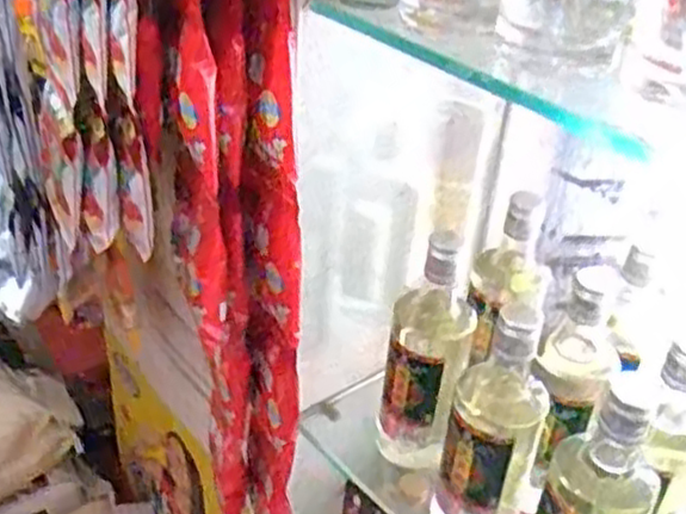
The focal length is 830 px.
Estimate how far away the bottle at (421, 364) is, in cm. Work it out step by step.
Opposite edges: (449, 230), (403, 468)
Physical size ≈ 19.9 cm
Apparent size = sqrt((449 - 403)^2 + (468 - 230)^2) = 242 px
Depth = focal length * physical size / apparent size = 830 * 19.9 / 242 = 68.3 cm
